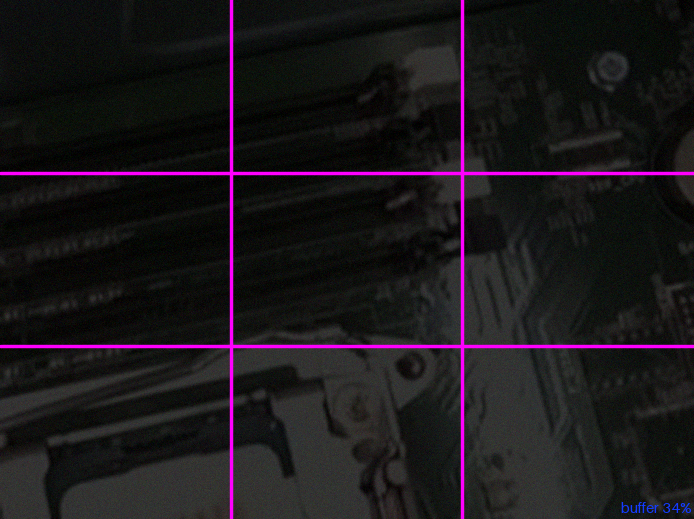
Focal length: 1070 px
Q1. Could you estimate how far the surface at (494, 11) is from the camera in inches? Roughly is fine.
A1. 8 inches

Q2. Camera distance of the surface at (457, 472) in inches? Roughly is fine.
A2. 8 inches

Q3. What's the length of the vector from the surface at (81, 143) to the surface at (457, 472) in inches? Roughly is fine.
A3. 4 inches

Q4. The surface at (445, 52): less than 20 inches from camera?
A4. yep

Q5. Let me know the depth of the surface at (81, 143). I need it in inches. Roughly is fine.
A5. 7 inches

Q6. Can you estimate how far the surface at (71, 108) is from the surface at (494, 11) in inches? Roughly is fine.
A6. 3 inches

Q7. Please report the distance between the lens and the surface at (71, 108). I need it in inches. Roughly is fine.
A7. 7 inches

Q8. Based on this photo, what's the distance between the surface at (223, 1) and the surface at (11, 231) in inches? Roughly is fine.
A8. 2 inches

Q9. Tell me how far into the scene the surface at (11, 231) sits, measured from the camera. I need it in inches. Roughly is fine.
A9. 7 inches

